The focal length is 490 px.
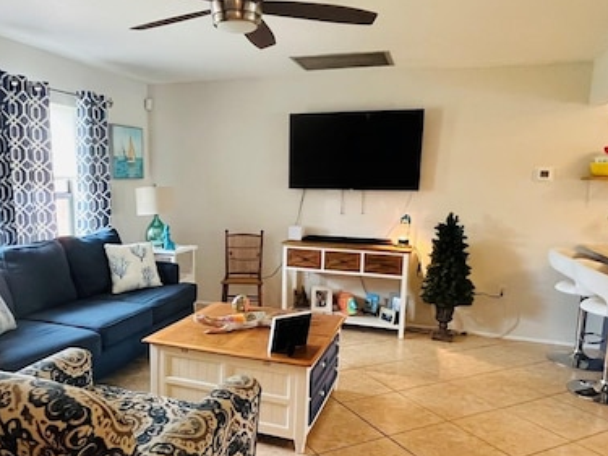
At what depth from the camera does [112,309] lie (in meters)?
3.30

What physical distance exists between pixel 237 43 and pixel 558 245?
325 cm

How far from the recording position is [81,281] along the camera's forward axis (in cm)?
365

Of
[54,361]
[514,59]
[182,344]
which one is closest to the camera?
[54,361]

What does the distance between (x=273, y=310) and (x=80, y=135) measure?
2.57 m

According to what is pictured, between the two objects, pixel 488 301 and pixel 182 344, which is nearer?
pixel 182 344

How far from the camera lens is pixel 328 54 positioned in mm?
4232

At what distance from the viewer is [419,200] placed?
15.8 ft

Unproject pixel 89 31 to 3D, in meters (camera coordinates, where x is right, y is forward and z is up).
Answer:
(-1.55, 3.48, 1.40)

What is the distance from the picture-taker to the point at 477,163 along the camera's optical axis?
4.69m

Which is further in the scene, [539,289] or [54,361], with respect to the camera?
[539,289]

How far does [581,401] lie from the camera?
330 cm

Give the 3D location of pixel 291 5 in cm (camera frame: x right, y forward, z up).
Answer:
(-7, 234, 101)

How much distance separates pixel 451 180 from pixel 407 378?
2035mm

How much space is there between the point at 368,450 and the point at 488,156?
309 cm

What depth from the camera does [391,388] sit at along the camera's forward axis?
10.9 feet

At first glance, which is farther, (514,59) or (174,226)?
(174,226)

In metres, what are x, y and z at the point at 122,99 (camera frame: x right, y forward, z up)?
(-1.88, 4.96, 1.30)

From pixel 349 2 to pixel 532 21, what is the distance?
126 centimetres

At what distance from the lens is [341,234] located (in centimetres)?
503

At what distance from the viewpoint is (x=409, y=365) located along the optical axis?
380 cm

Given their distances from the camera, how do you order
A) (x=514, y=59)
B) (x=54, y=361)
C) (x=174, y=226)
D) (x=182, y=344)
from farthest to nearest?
(x=174, y=226), (x=514, y=59), (x=182, y=344), (x=54, y=361)

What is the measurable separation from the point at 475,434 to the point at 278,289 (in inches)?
109
